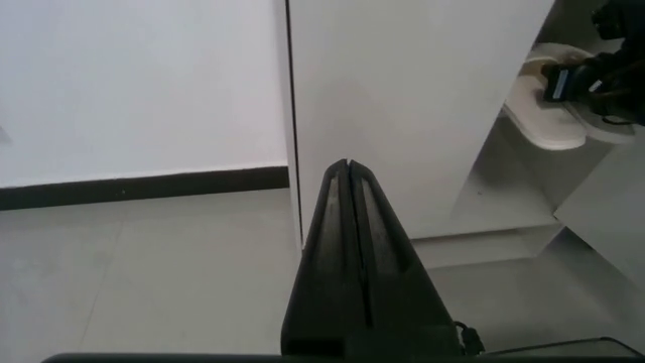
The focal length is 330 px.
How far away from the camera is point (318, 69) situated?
27.7 cm

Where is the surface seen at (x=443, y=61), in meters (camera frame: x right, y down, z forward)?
(0.109, -0.111, 0.288)

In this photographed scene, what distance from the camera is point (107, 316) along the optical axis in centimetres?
55.0

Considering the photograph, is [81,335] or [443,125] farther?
[81,335]

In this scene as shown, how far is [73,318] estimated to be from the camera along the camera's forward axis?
54.7 cm

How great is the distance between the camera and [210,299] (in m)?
0.568

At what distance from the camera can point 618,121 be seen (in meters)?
0.337

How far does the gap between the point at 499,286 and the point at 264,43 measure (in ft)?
1.913

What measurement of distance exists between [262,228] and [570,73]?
529 millimetres

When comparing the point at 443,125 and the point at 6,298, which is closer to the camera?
the point at 443,125

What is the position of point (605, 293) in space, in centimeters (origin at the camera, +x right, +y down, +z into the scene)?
(51.9, 19.7, 58.9)

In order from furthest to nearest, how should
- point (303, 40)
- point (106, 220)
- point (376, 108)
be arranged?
1. point (106, 220)
2. point (376, 108)
3. point (303, 40)

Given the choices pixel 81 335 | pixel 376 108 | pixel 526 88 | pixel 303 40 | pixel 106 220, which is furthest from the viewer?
pixel 106 220

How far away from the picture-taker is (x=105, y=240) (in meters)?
0.629

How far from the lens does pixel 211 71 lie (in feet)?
1.717

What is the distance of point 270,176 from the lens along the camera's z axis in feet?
2.243

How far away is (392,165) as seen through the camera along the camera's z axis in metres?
0.376

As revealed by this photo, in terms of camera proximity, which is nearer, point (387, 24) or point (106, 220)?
point (387, 24)

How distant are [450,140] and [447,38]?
11.9 cm

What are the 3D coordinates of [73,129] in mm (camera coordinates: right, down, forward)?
(-434, -99, 566)

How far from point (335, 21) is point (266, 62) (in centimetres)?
29.7

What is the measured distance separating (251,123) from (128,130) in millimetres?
218

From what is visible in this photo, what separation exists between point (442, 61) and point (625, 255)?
1.362 feet
